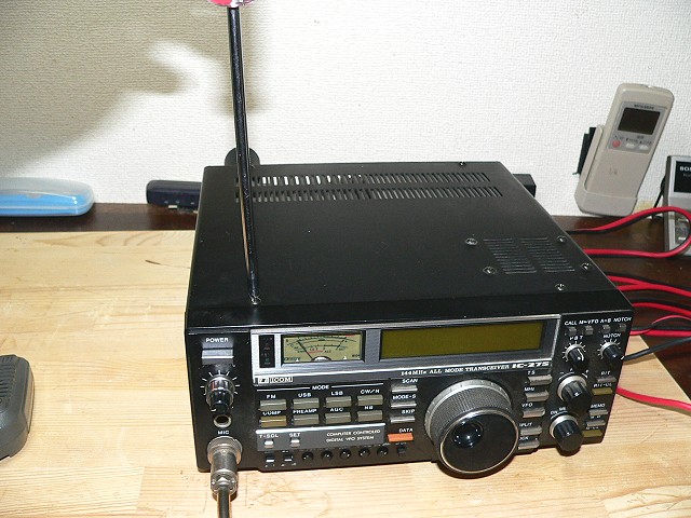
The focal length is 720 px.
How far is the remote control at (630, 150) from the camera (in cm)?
75.5
